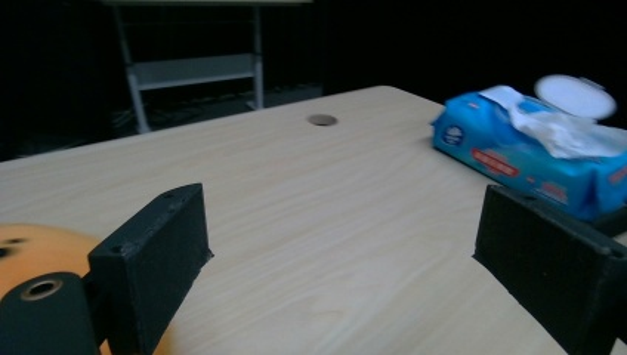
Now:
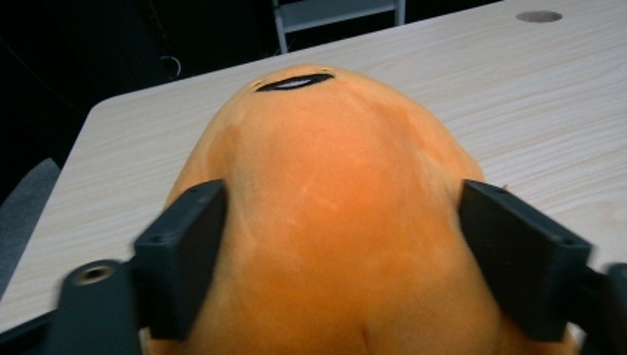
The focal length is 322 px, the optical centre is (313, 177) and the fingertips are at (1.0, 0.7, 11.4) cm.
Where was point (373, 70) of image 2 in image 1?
[173, 169]
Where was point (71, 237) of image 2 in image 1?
out of view
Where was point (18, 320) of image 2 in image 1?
out of view
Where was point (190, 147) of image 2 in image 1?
out of view
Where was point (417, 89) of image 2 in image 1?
[207, 190]
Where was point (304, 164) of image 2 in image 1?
out of view
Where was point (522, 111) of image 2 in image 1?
[281, 213]
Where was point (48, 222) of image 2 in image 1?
out of view
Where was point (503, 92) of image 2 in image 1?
[273, 194]
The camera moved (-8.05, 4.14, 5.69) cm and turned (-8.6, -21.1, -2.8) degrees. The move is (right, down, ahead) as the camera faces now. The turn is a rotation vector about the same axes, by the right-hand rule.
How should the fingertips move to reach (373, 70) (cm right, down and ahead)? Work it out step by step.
Same point in image 1: (173, 169)
Lens distortion: small
Without the rotation = (173, 169) rotated by (8.6, 21.1, 2.8) degrees = (300, 119)
Shift in x = 300 - 373 = -73 px
Pixels from centre = 300 - 313 = -13 px
Depth = (focal length × move right - pixels from centre × move ahead) / shift = (322 × (-8.05) - (-13) × 5.69) / (-73) = (-2592.1 - (-73.97)) / (-73) = -2518.13 / (-73) = 34.5 cm
Right of the camera = (x - centre x) × depth / focal length = (373 - 313) × 34.5 / 322 = 6.4 cm
Down from the camera = (y - centre y) × depth / focal length = (70 - 177) × 34.5 / 322 = -11.5 cm
From the fingertips = (right, down, depth) - fingertips = (6.4, -11.5, 34.5) - (1.0, 0.7, 11.4) = (5.4, -12.2, 23.1) cm
If I closed now, would that point be between the fingertips? no
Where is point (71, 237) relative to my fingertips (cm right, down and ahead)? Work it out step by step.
Same point in image 1: out of view, so can't triangulate
Depth by eye ≈ 21.3 cm
Right of the camera ≈ -16.2 cm
Down from the camera ≈ 4.0 cm
From the fingertips = (right, down, depth) - fingertips = (-16.2, 4.0, 21.3) - (1.0, 0.7, 11.4) = (-17.2, 3.3, 9.9) cm
If I closed now, would that point be between the fingertips? no
